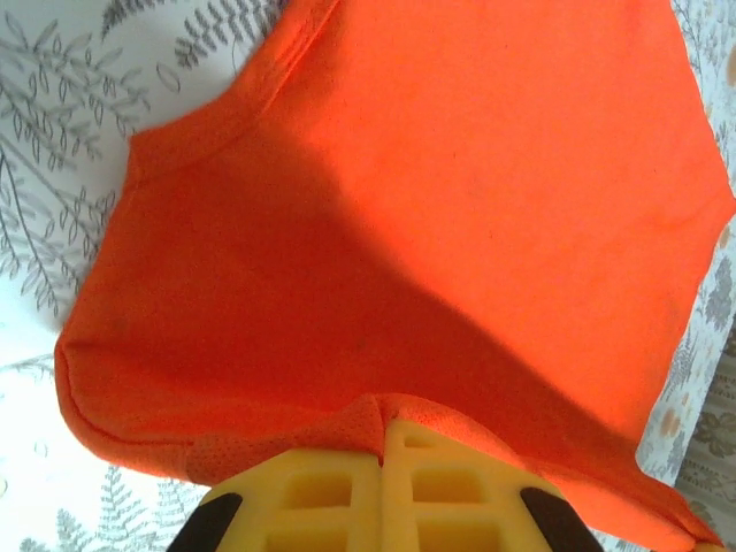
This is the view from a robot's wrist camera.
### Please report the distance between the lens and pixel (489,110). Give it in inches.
9.4

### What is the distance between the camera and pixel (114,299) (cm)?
14.6

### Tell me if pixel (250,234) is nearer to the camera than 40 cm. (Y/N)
Y

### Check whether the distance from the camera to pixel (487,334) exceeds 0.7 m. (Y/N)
N

